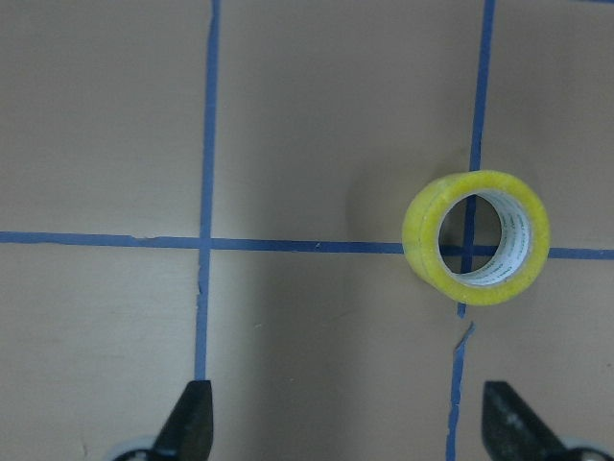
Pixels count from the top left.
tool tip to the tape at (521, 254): 27.4 centimeters
